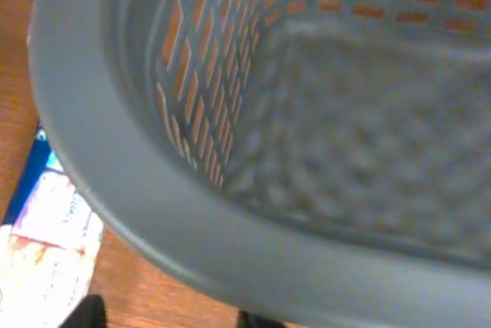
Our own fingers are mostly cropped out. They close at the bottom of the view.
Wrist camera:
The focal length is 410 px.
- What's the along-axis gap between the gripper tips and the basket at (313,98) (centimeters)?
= 28.0
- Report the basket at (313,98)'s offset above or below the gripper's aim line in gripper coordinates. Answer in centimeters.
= 2.9 down
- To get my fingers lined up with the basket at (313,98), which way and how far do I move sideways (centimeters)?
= 11.1 right
